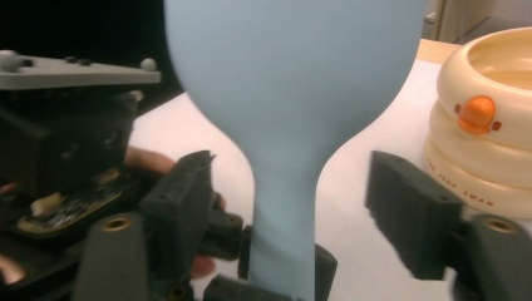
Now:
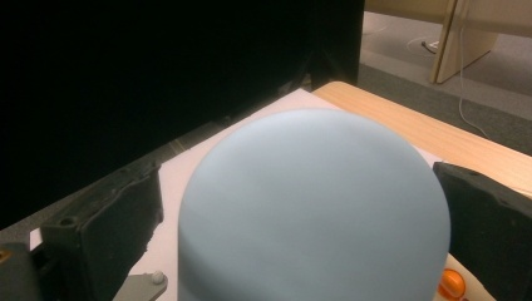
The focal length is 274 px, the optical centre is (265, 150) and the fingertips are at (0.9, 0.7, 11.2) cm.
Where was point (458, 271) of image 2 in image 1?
[489, 96]
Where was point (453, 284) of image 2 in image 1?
[481, 110]
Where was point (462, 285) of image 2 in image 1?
[491, 108]
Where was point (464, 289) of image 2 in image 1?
[494, 111]
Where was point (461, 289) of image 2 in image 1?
[489, 112]
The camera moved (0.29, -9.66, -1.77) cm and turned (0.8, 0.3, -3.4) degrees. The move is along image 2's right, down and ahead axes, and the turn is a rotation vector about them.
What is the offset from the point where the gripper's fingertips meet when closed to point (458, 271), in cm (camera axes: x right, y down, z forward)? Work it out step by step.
Same point in image 1: (489, 96)
Lens distortion: small
With the camera's turn undone = (489, 96) rotated by (-0.8, -0.3, 3.4) degrees = (489, 113)
Parallax in y = 113 - 271 = -158 px
Pixels from centre = 113 - 150 = -37 px
Depth = (focal length * move down - pixels from centre * move ahead) / parallax = (274 * (-9.66) - (-37) * (-1.77)) / (-158) = (-2646.84 - 65.49) / (-158) = -2712.33 / (-158) = 17.2 cm
Right of the camera: about 12.3 cm
Down from the camera: about 7.7 cm
From the fingertips = (right, down, depth) - fingertips = (12.3, 7.7, 17.2) - (0.9, 0.7, 11.2) = (11.4, 7.0, 6.0) cm
Would closing now pinch that exact spot? no
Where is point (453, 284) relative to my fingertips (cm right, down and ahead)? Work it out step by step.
Same point in image 1: (481, 110)
Lens distortion: small
With the camera's turn undone = (481, 110) rotated by (-0.8, -0.3, 3.4) degrees = (480, 127)
Parallax in y = 127 - 284 = -157 px
Pixels from centre = 127 - 150 = -23 px
Depth = (focal length * move down - pixels from centre * move ahead) / parallax = (274 * (-9.66) - (-23) * (-1.77)) / (-157) = (-2646.84 - 40.71) / (-157) = -2687.55 / (-157) = 17.1 cm
Right of the camera: about 11.9 cm
Down from the camera: about 8.5 cm
From the fingertips = (right, down, depth) - fingertips = (11.9, 8.5, 17.1) - (0.9, 0.7, 11.2) = (11.0, 7.8, 5.9) cm
Would closing now pinch that exact spot? no
